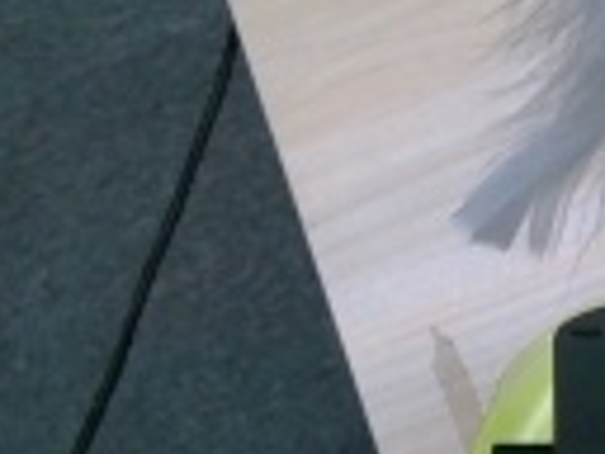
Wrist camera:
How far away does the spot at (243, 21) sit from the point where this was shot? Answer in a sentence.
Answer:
The spot at (243, 21) is at a depth of 15.8 inches.
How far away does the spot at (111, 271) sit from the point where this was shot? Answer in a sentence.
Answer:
The spot at (111, 271) is at a depth of 45.0 inches.
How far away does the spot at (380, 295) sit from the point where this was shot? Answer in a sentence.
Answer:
The spot at (380, 295) is at a depth of 13.7 inches.
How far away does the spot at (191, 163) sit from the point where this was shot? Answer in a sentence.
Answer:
The spot at (191, 163) is at a depth of 45.5 inches.
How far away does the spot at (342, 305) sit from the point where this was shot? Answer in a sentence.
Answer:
The spot at (342, 305) is at a depth of 13.8 inches.
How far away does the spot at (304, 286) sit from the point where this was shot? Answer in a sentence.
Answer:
The spot at (304, 286) is at a depth of 41.7 inches.
